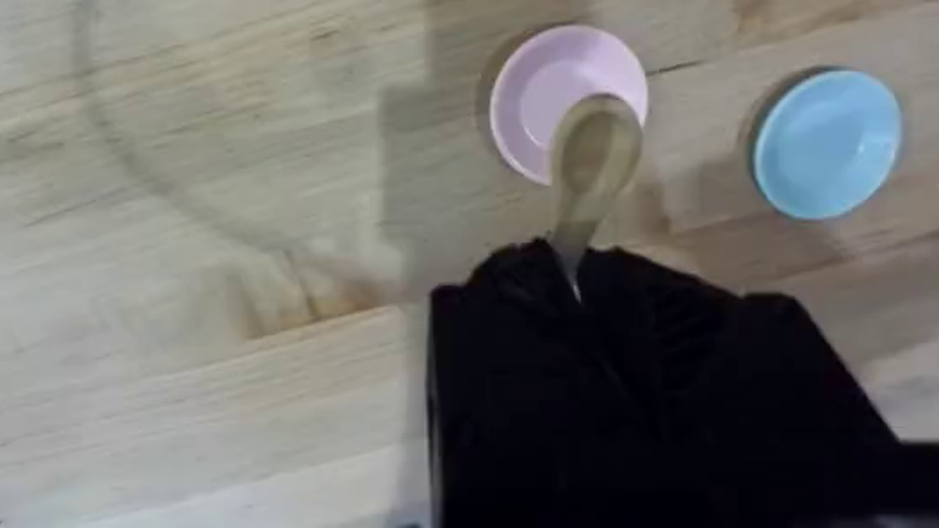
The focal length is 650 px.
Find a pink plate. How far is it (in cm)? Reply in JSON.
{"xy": [540, 90], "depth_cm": 32.3}
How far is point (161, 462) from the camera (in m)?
0.375
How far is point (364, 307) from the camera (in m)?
0.356
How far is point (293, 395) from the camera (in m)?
0.369
